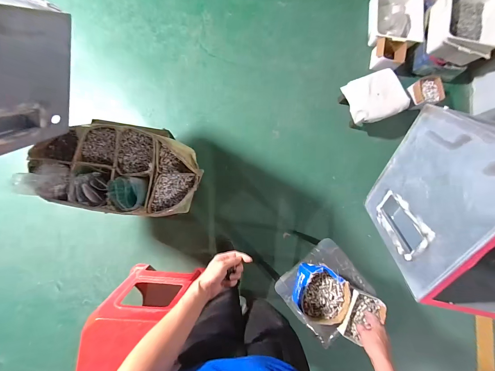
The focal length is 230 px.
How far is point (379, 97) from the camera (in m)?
1.165
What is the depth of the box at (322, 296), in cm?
74.9
